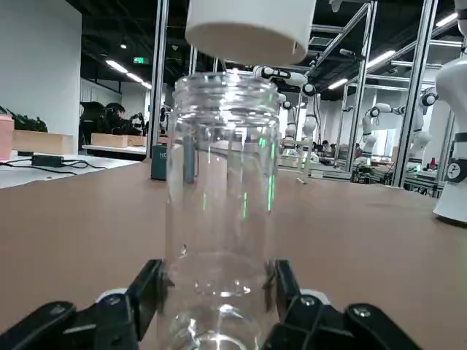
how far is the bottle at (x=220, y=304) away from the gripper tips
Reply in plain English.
Distance from the claw tips to the bottle at (x=220, y=304) is estimated at 2.9 centimetres.

